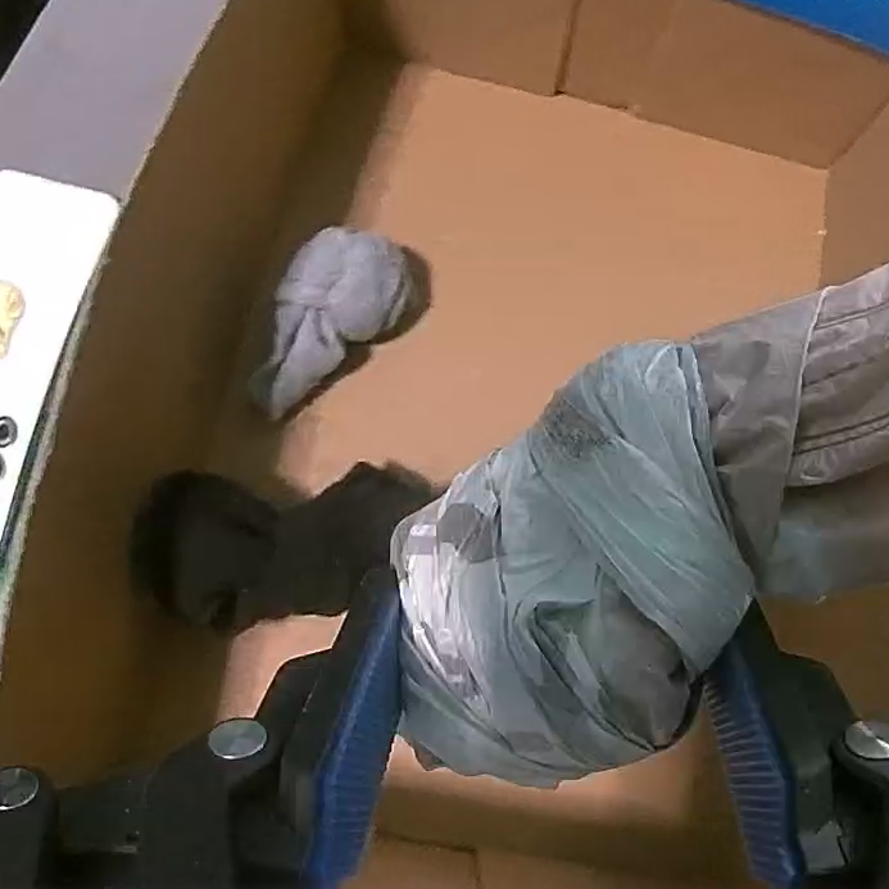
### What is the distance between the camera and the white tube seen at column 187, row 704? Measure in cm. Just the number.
not in the image

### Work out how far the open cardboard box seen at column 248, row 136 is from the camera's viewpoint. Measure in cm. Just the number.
23.5

